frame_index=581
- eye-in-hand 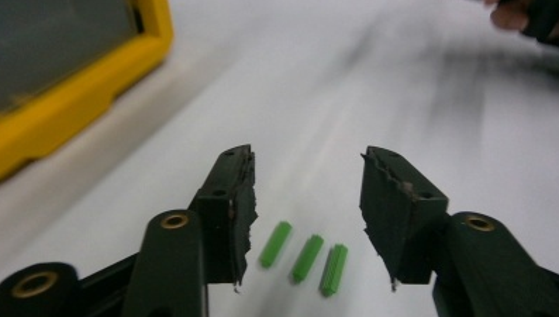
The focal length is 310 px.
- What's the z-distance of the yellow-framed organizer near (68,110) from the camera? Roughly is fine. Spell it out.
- eighteen centimetres
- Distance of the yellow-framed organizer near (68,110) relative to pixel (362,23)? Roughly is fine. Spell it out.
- twenty-eight centimetres
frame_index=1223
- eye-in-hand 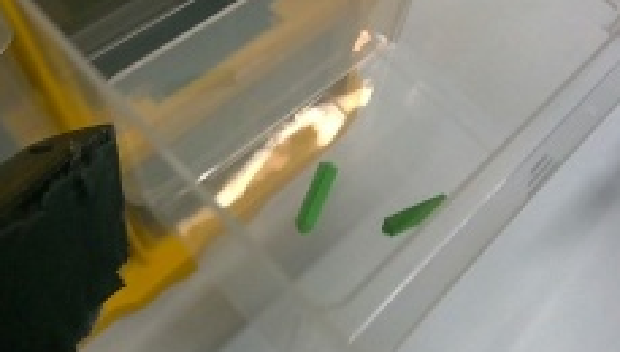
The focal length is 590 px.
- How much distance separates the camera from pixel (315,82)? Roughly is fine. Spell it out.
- twenty-one centimetres
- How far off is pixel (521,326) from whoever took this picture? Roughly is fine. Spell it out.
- thirty centimetres
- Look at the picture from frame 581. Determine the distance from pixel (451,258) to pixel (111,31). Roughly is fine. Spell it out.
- twenty-three centimetres
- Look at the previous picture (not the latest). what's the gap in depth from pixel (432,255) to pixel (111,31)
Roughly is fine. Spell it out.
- thirteen centimetres
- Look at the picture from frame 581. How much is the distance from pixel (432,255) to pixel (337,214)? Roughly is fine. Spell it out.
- ten centimetres
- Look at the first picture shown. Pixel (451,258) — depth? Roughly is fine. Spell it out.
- seven centimetres
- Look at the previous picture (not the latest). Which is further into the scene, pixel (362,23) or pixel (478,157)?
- pixel (362,23)
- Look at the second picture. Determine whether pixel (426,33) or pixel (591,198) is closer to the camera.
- pixel (426,33)
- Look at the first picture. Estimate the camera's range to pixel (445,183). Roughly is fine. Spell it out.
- nineteen centimetres
